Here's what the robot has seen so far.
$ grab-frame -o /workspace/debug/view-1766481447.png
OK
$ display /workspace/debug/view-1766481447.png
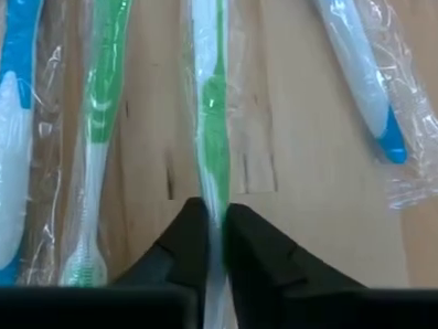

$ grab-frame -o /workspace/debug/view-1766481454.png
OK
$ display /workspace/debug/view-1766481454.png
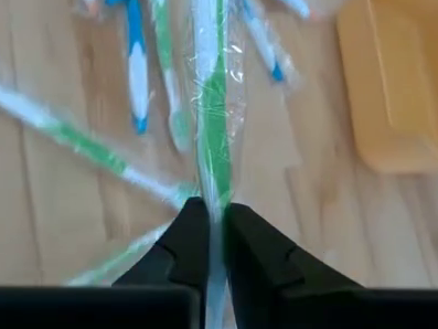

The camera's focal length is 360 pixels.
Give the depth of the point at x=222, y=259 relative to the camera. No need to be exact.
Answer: 97 millimeters
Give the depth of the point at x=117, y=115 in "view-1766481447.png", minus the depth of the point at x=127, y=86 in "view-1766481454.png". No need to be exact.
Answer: -147 millimeters
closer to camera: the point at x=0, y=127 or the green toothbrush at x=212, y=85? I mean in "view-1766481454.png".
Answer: the green toothbrush at x=212, y=85
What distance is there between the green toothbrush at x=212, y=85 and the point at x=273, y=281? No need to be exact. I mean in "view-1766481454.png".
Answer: 65 millimeters
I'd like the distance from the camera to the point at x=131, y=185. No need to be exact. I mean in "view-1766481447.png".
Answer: 118 millimeters
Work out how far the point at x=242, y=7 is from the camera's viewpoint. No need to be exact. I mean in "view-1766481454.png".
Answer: 330 millimeters
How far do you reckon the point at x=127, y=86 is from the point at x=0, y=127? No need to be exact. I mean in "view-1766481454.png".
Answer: 93 millimeters
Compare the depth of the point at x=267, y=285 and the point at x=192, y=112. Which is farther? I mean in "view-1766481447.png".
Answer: the point at x=192, y=112
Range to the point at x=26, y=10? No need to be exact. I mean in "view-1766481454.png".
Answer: 243 millimeters
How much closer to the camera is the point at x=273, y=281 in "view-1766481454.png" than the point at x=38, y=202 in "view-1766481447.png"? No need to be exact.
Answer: 48 millimeters
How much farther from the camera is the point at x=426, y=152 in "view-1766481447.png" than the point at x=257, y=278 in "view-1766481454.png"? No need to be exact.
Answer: 65 millimeters
